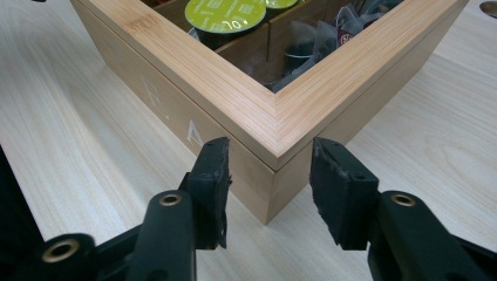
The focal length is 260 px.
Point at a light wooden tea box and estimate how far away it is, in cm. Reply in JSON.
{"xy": [211, 102], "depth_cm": 11.3}
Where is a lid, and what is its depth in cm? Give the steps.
Position in the image: (225, 16)
Endpoints: (185, 16), (263, 16)
Span in pixels = 263 − 185 = 78 px
Real span ≈ 4.9 cm
Distance = focal length × real span ÷ span in pixels = 260 × 4.9 ÷ 78 = 16.3 cm
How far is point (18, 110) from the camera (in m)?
0.226
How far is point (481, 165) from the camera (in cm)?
19.2
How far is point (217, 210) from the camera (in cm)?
7.2
